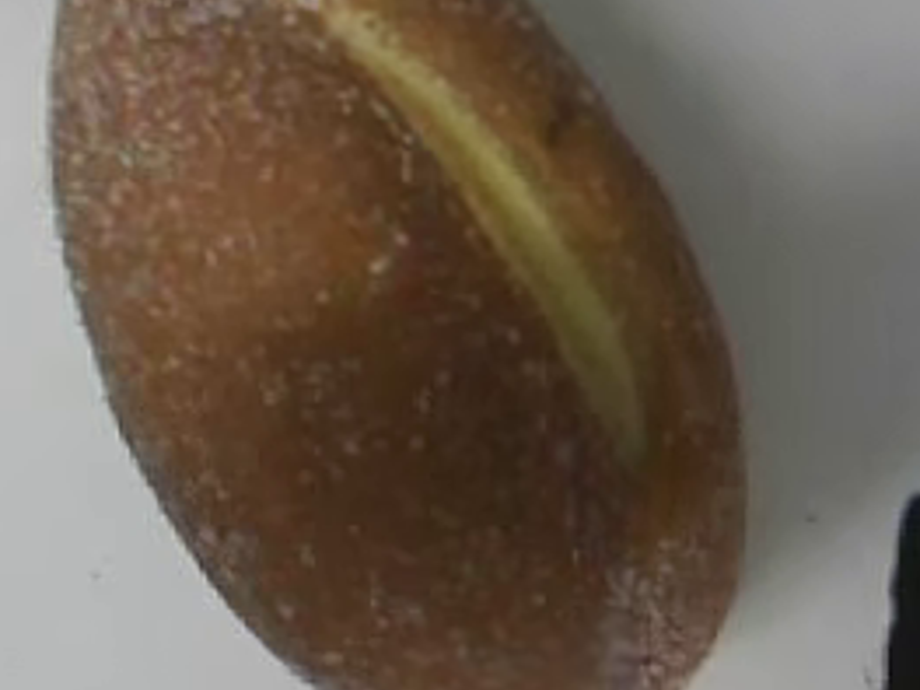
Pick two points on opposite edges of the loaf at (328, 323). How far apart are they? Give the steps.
Actual span: about 5.9 cm
Opposite edges: (131, 447), (626, 137)
Apparent span = sqrt((626 - 131)^2 + (447 - 137)^2) = 584 px
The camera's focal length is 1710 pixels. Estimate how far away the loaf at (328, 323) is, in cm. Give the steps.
Depth = focal length * actual span / apparent span = 1710 * 5.9 / 584 = 17.3 cm
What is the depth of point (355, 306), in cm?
16.3
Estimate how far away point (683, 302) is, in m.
0.171
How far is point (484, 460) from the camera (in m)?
0.165
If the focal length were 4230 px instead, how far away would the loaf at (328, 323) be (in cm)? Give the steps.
Depth = focal length * actual span / apparent span = 4230 * 5.9 / 584 = 42.7 cm
